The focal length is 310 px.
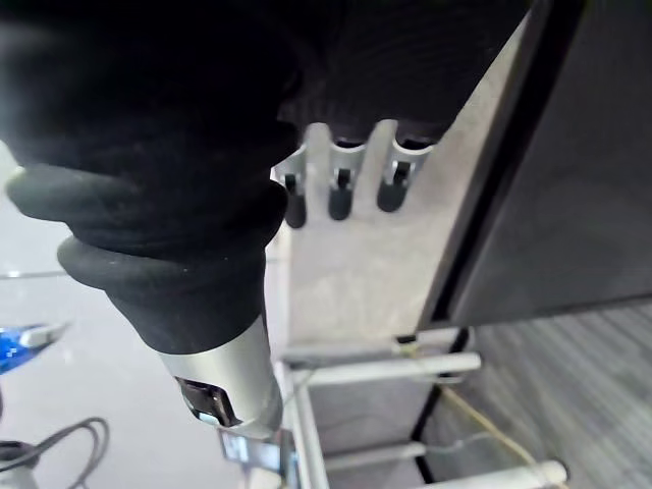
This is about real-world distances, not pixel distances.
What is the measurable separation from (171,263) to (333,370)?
1.079 metres

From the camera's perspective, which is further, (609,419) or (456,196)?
(609,419)

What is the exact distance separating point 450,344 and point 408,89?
4.278 ft

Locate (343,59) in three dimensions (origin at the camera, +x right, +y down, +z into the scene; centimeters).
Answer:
(0.5, -3.6, 5.6)

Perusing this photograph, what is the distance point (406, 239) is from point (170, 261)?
0.250 meters

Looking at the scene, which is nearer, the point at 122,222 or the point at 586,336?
the point at 122,222

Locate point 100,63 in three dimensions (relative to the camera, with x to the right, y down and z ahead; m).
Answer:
(-0.026, -0.023, 0.037)

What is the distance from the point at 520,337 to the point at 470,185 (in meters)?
0.928

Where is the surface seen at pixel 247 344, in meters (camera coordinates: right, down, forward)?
(-0.021, 0.027, 0.094)

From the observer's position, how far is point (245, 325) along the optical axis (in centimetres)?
8.8

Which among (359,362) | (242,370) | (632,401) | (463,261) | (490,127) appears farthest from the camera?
(359,362)

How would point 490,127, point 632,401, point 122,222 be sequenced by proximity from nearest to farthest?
point 122,222
point 490,127
point 632,401

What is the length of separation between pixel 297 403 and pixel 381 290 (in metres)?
0.771

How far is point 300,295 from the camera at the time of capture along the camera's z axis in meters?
0.303

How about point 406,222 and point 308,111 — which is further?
point 406,222

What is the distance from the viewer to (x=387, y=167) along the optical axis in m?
0.148

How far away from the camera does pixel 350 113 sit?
0.258ft

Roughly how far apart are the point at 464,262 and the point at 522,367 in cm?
89.4

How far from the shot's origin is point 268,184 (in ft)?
0.217

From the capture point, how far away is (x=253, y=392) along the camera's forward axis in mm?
104

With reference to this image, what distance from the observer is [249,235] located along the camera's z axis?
6.8 centimetres

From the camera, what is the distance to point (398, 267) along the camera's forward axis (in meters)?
0.304

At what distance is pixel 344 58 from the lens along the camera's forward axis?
56 millimetres
